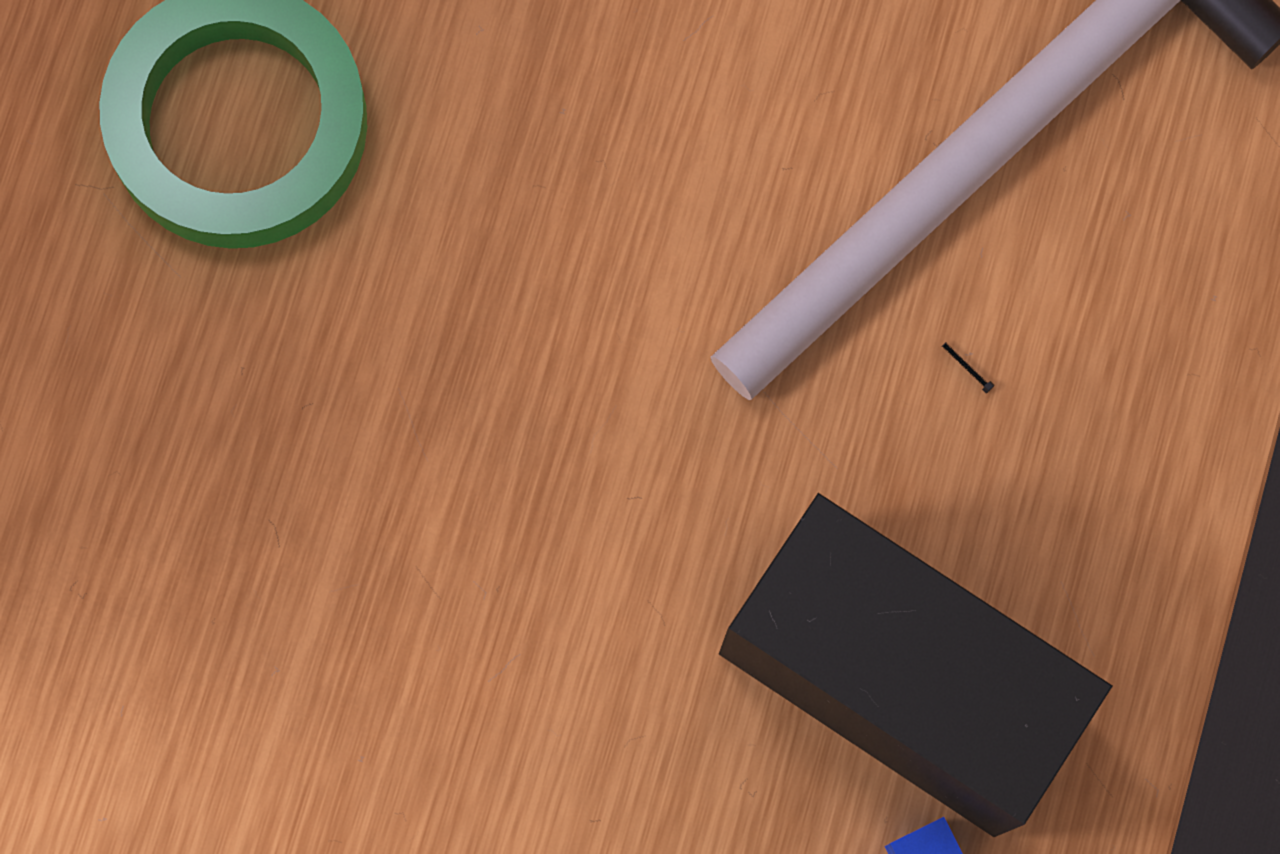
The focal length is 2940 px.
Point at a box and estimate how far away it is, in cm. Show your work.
Pixel: (913, 668)
Edges: (766, 571), (1060, 766)
Apparent size = √((1060 - 766)² + (766 - 571)²) = 353 px
Real size ≈ 13.5 cm
Depth = focal length · real size / apparent size = 2940 · 13.5 / 353 = 112.4 cm
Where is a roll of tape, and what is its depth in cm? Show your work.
Pixel: (265, 204)
Edges: (100, 124), (366, 124)
Apparent size = 366 - 100 = 266 px
Real size ≈ 11.2 cm
Depth = focal length · real size / apparent size = 2940 · 11.2 / 266 = 123.8 cm
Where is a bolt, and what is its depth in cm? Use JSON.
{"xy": [969, 369], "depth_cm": 124.4}
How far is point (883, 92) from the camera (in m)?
1.271
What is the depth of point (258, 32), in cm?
125.8
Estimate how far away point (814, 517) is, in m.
1.143
